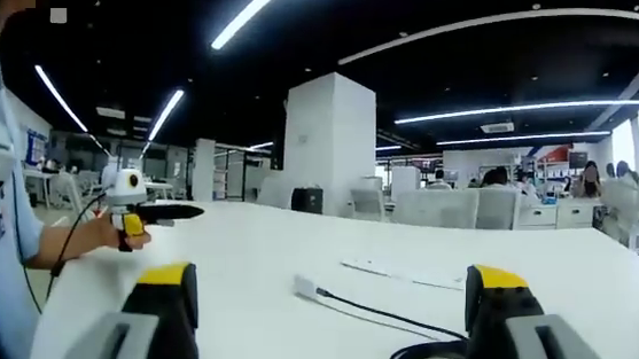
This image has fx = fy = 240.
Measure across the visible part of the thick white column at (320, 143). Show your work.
True span ≈ 138.7 cm
Edge pixels: (284, 142), (374, 146)
Apparent span = √((374 - 284)² + (146 - 142)²) = 90 px
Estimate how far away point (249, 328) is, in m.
0.230
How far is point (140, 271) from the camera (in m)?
0.315
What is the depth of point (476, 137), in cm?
528.1
